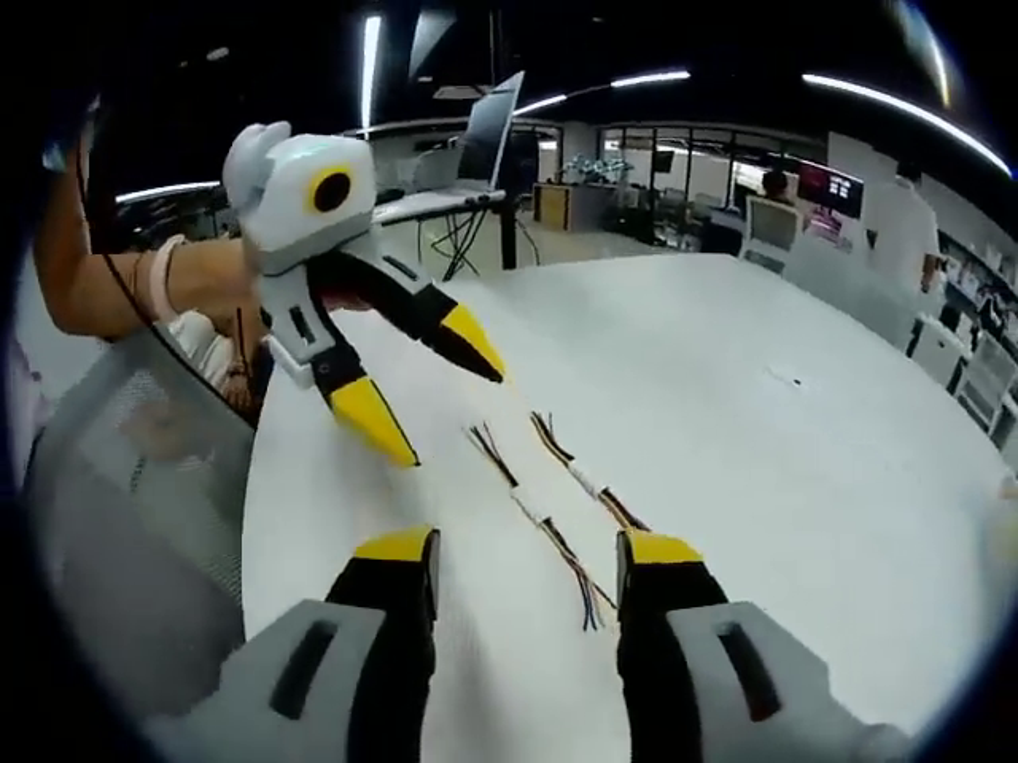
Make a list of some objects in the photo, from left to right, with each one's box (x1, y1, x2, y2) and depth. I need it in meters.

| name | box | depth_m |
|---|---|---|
| white office chair | [409, 148, 461, 192] | 4.408 |
| computer monitor | [457, 72, 523, 191] | 0.563 |
| wire bundle | [468, 423, 617, 631] | 0.166 |
| wire bundle | [530, 412, 649, 531] | 0.221 |
| computer monitor | [652, 151, 674, 173] | 3.697 |
| computer monitor | [732, 183, 759, 216] | 3.354 |
| white office chair | [740, 197, 802, 275] | 1.625 |

